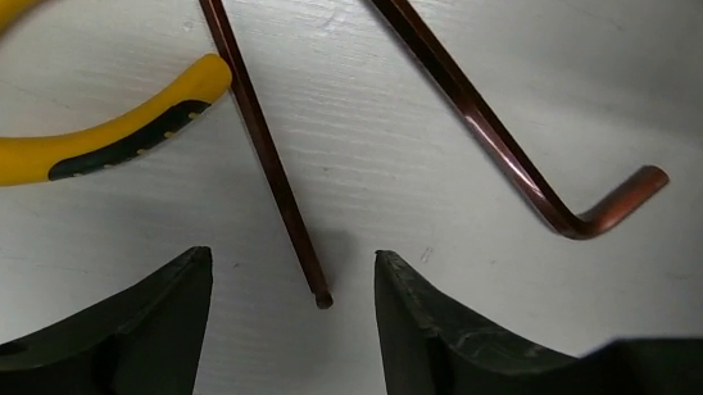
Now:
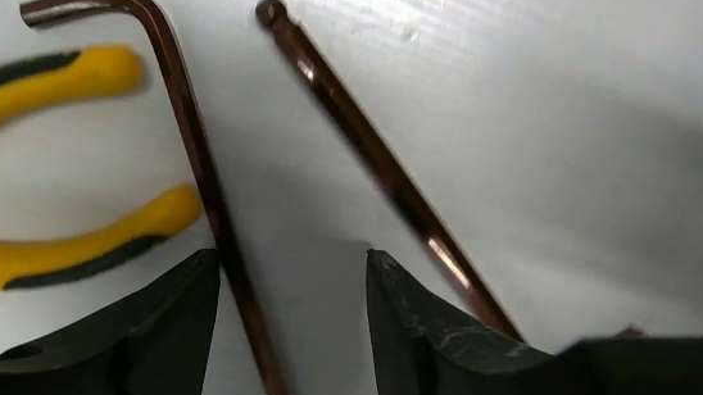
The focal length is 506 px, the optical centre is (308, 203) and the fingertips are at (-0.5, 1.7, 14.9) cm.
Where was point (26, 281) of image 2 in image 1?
[69, 166]
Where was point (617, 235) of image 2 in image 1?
[624, 76]
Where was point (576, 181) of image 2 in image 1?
[581, 22]
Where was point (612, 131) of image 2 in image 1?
out of view
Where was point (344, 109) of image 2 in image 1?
out of view
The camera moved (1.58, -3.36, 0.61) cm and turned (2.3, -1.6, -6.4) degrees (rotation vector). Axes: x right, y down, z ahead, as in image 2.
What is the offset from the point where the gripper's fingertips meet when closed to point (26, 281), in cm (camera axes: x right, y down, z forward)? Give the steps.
Match in image 1: (69, 166)
Lens distortion: small
Corrected for the turn = (69, 166) rotated by (-2.3, 1.6, 6.4) degrees = (91, 161)
Parallax in y = 161 - 281 = -120 px
Pixels from centre = 161 - 203 = -42 px
Depth = (focal length * move down - pixels from centre * move ahead) / parallax = (506 * (-3.36) - (-42) * 0.61) / (-120) = (-1700.16 - (-25.62)) / (-120) = -1674.54 / (-120) = 14.0 cm
Right of the camera = (x - centre x) * depth / focal length = (26 - 308) * 14.0 / 506 = -7.8 cm
Down from the camera = (y - centre y) * depth / focal length = (281 - 203) * 14.0 / 506 = 2.2 cm
From the fingertips = (right, down, depth) - fingertips = (-7.8, 2.2, 14.0) - (-0.5, 1.7, 14.9) = (-7.3, 0.5, -0.9) cm
Would the fingertips close on that exact spot? no
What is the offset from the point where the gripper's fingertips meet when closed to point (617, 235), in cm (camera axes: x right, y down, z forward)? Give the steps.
Match in image 1: (624, 76)
Lens distortion: small
Corrected for the turn = (624, 76) rotated by (-2.3, 1.6, 6.4) degrees = (653, 132)
Parallax in y = 132 - 235 = -103 px
Pixels from centre = 132 - 203 = -71 px
Depth = (focal length * move down - pixels from centre * move ahead) / parallax = (506 * (-3.36) - (-71) * 0.61) / (-103) = (-1700.16 - (-43.31)) / (-103) = -1656.85 / (-103) = 16.1 cm
Right of the camera ≈ 10.0 cm
Down from the camera ≈ 1.0 cm
From the fingertips = (right, down, depth) - fingertips = (10.0, 1.0, 16.1) - (-0.5, 1.7, 14.9) = (10.5, -0.7, 1.2) cm
Would the fingertips close on that exact spot? no
